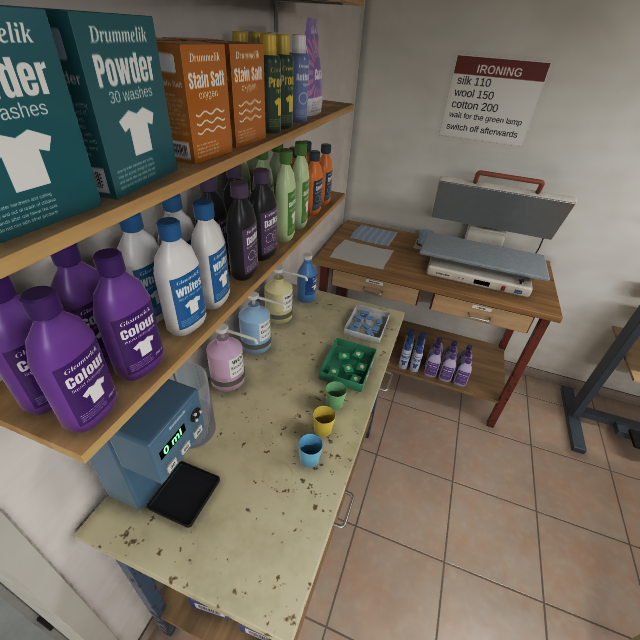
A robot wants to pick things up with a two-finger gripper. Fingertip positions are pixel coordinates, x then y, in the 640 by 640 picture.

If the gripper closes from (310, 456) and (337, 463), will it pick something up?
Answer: No

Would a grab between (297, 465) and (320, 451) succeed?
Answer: No

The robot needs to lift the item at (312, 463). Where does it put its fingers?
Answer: [[295, 454], [322, 462]]

